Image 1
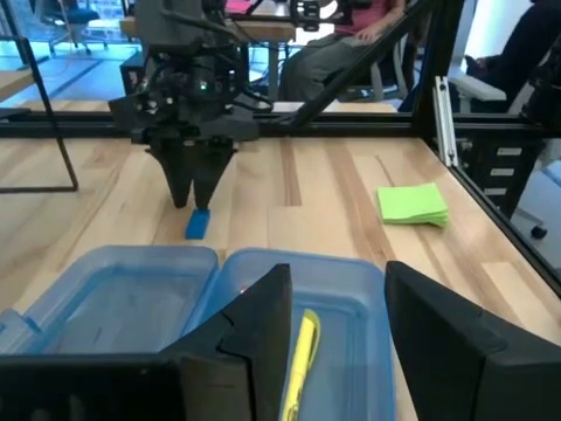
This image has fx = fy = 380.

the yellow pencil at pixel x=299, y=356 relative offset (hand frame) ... Left by 0.5 inches / down by 5.6 inches / forward by 5.3 inches.
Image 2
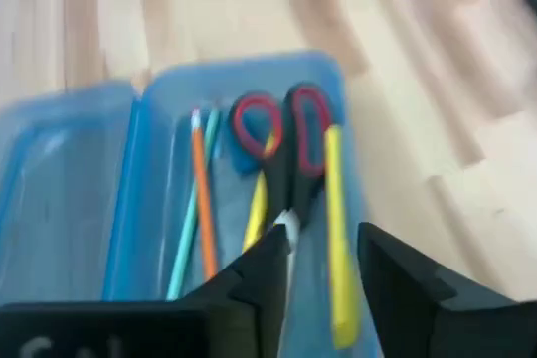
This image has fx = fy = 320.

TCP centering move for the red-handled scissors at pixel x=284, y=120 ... Left by 0.6 inches / up by 0.7 inches.
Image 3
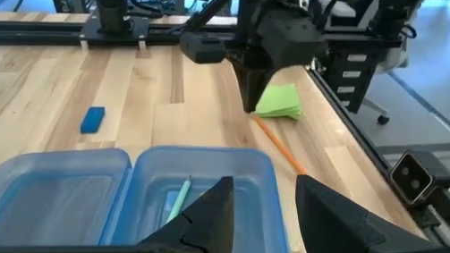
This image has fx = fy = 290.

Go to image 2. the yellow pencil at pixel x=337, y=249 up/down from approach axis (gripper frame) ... Down by 2.0 inches.
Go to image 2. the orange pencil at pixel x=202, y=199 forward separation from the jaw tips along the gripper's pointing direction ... 4.3 inches.
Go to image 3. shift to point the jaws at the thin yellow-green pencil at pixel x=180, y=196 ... Left by 2.8 inches / down by 4.1 inches.
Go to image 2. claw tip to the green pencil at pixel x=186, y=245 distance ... 5.4 inches.
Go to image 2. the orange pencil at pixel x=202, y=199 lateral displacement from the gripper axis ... Left by 2.9 inches.
